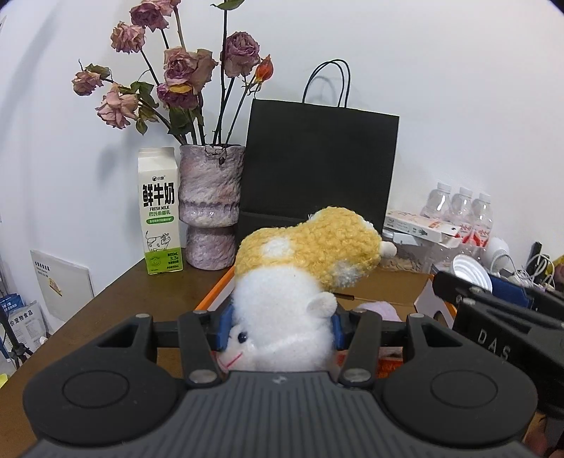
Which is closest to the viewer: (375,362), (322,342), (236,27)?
(375,362)

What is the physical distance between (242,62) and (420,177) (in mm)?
421

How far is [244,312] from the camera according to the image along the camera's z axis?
0.116 m

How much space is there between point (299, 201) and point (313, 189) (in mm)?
32

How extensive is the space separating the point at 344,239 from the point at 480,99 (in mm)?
586

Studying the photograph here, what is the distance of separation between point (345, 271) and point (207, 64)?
13.43 inches

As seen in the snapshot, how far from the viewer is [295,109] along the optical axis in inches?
15.74

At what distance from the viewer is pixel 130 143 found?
554 mm

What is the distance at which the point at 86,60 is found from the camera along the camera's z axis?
48.2 cm

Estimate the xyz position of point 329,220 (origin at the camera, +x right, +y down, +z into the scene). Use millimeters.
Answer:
(31, -9, 163)

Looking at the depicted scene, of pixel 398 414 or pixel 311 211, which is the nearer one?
pixel 398 414

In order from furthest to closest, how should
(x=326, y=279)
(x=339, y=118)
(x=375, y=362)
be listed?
(x=339, y=118) > (x=326, y=279) > (x=375, y=362)

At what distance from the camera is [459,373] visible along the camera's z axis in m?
0.051

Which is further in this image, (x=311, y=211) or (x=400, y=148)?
(x=400, y=148)

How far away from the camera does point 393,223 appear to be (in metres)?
0.448

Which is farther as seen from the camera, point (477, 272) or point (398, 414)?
point (477, 272)

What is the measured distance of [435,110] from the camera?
0.447 m

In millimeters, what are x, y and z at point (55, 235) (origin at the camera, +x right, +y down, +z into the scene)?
(-806, 5, 685)

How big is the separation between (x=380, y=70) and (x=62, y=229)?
3.394ft

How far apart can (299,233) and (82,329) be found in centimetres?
34.9

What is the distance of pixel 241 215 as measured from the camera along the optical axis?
0.459 m

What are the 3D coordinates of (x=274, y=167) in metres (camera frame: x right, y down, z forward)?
(-0.010, -0.111, 0.430)

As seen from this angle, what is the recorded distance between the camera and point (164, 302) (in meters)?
0.383
